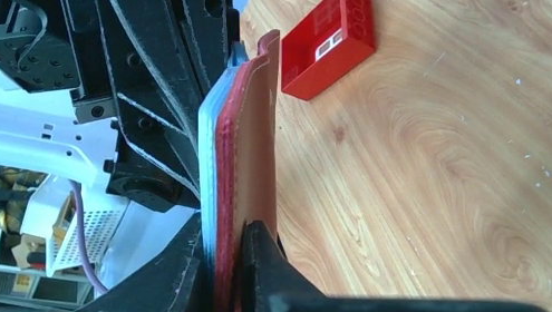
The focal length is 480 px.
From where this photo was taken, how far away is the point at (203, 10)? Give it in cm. 17.5
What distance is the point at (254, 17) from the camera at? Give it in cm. 65.3
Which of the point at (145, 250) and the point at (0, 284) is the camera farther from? point at (0, 284)
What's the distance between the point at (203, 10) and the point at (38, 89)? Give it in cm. 19.6
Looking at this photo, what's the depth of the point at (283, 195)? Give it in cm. 47.5
